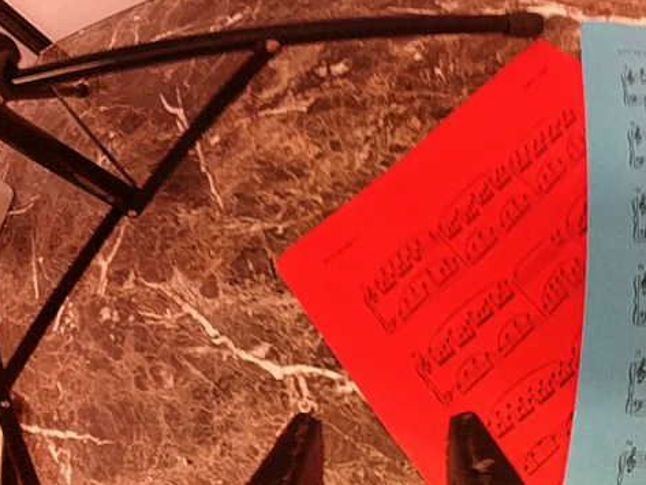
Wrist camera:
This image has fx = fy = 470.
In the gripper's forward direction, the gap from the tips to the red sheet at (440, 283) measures twelve centimetres.
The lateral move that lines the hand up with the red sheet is three centimetres to the right.
